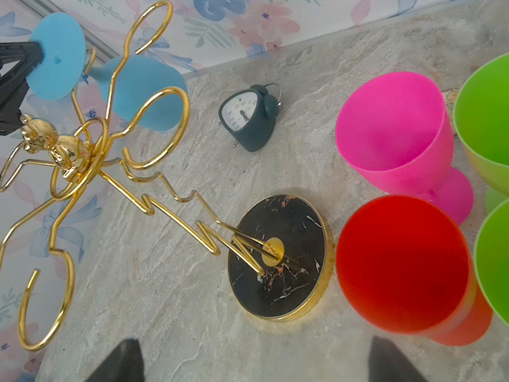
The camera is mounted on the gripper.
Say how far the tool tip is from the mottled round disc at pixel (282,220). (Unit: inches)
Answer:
14.7 in away.
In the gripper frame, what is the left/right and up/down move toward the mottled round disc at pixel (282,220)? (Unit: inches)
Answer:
Shift 1.7 in to the right and 7.4 in down.
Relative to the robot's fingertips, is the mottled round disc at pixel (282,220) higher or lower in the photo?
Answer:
The mottled round disc at pixel (282,220) is higher in the photo.
